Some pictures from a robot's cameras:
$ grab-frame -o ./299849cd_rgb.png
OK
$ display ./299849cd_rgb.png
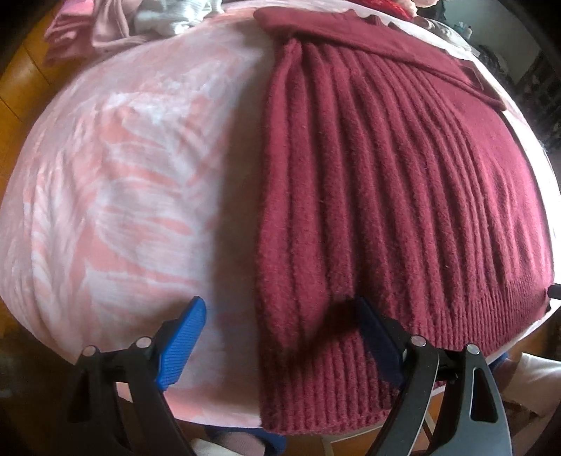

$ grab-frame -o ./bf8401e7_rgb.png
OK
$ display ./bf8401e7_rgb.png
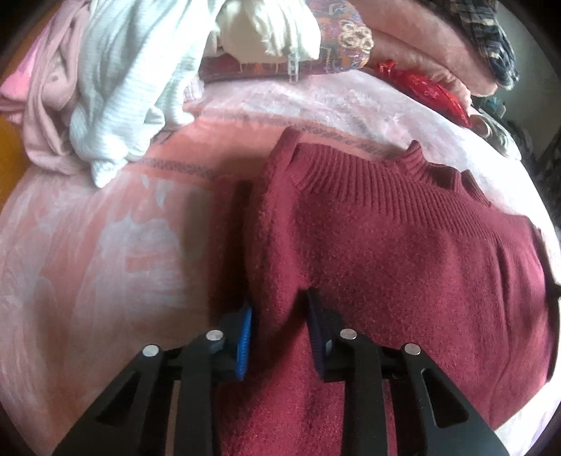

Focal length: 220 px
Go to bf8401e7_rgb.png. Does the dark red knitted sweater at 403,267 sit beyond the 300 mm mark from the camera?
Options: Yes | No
No
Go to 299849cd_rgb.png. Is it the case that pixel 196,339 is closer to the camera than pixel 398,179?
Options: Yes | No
Yes
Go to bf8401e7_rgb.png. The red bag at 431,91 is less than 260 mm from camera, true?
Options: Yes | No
No
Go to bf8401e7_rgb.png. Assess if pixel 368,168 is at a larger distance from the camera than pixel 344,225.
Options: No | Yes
Yes
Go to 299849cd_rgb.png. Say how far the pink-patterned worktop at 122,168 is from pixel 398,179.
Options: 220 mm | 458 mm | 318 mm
220 mm
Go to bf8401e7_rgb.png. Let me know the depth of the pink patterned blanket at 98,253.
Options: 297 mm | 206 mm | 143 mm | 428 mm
143 mm
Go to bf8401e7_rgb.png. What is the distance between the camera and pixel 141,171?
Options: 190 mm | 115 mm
190 mm
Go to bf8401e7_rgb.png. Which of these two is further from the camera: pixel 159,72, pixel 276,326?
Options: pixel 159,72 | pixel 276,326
pixel 159,72
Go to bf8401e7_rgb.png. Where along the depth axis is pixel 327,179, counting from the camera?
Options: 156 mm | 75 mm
156 mm
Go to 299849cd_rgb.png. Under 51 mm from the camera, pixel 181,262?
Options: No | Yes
No
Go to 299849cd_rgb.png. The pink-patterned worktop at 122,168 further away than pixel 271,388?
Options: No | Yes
Yes
